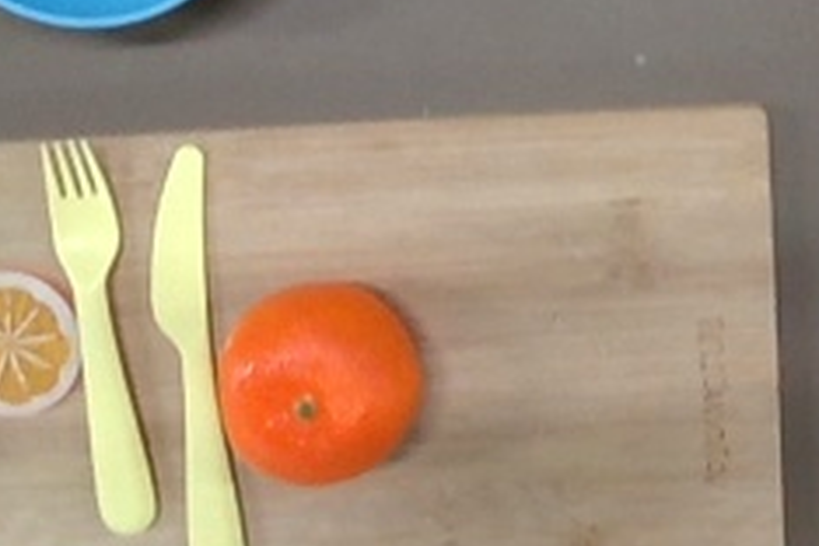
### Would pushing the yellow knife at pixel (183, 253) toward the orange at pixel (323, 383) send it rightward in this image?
yes

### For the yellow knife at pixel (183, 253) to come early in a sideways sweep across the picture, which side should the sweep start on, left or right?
left

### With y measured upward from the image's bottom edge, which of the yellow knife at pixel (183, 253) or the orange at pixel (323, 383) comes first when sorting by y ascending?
the orange

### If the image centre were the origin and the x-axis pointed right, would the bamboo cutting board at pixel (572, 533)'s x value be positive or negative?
positive

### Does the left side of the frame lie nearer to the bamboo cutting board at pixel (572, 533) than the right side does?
no

